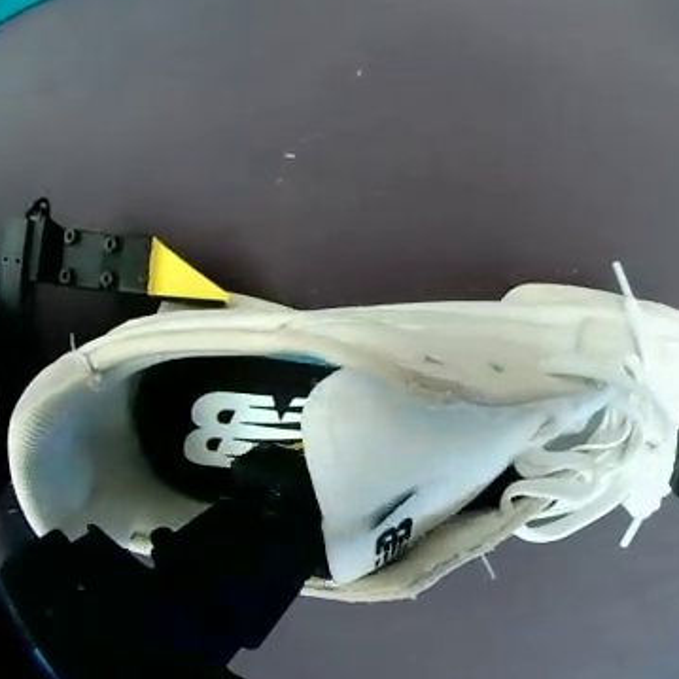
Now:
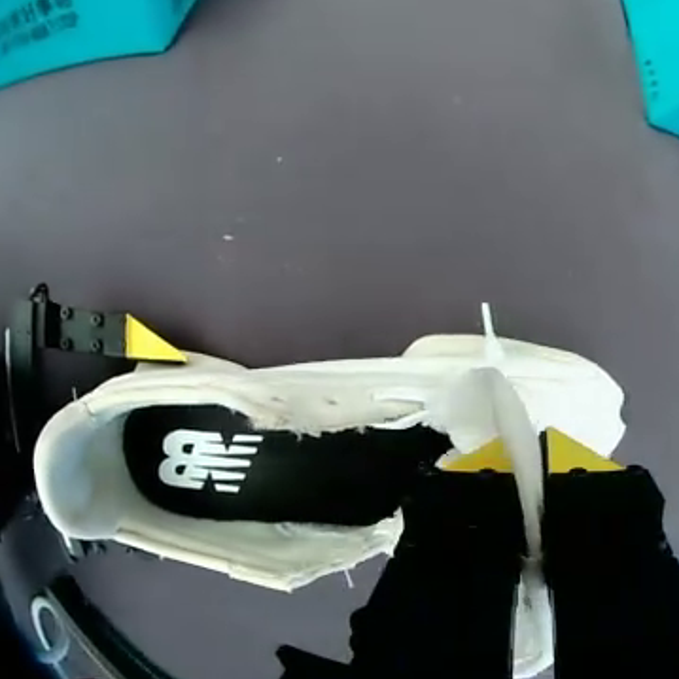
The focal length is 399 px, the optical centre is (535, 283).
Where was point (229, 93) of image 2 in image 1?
[295, 5]
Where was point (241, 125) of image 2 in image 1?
[308, 39]
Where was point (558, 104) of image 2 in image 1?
[647, 61]
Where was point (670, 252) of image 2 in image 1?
out of view
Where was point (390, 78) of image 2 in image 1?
[481, 8]
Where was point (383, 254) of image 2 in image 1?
[473, 191]
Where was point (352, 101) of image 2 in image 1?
[440, 26]
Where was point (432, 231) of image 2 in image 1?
[527, 172]
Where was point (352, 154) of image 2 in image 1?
[440, 80]
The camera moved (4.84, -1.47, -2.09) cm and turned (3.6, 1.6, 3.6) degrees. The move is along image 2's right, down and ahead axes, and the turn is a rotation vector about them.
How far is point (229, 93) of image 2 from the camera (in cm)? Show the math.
In image 1: (295, 5)
Lens distortion: too large to triangulate
Depth by eye ≈ 17.8 cm
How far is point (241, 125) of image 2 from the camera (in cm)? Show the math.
In image 1: (308, 39)
Lens distortion: too large to triangulate
Depth by eye ≈ 18.1 cm
